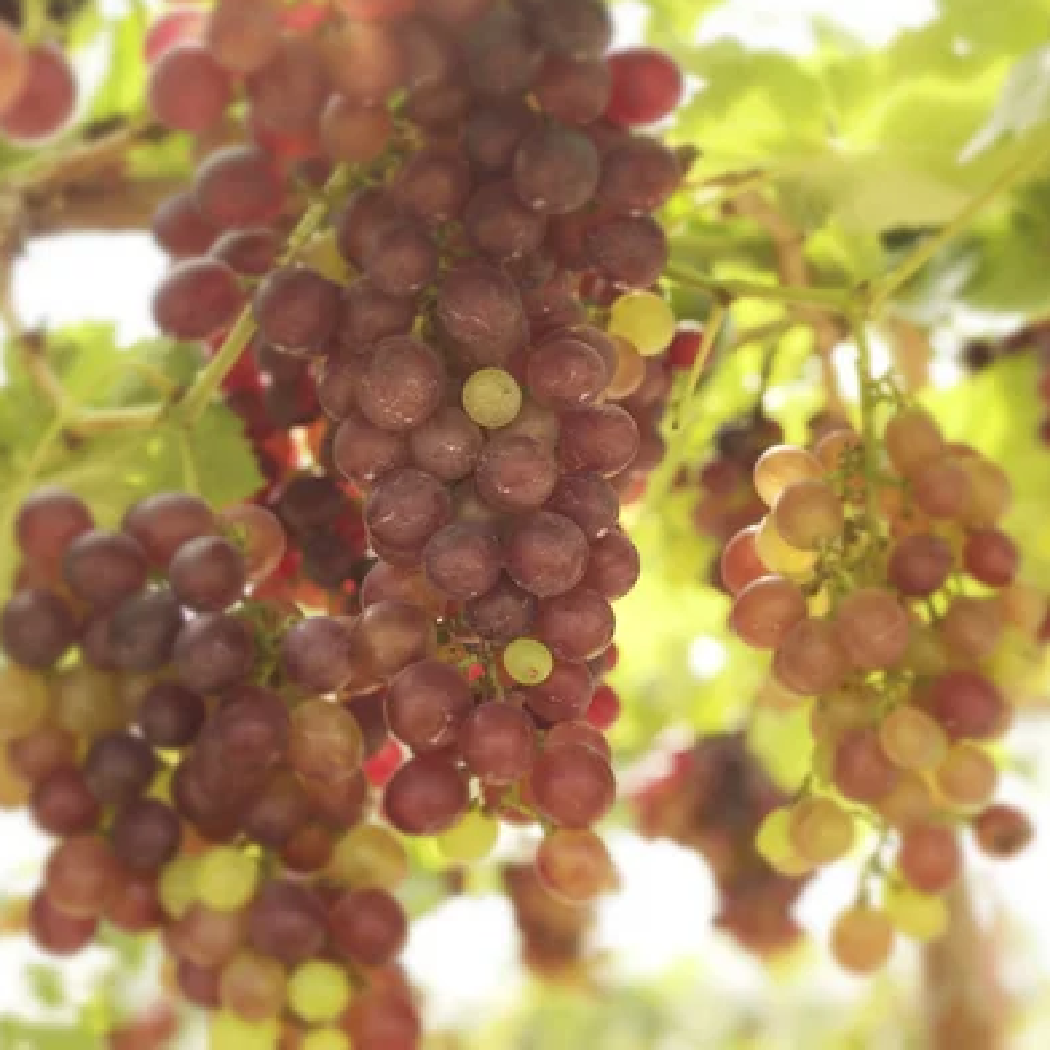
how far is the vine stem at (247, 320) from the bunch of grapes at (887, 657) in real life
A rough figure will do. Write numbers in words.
Six inches.
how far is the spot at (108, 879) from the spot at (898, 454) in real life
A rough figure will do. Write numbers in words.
Eight inches.
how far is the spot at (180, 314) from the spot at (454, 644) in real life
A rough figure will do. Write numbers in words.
Five inches.
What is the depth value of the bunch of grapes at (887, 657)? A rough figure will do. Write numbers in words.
Nineteen inches.
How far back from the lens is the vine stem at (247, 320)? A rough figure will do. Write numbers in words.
Nineteen inches.
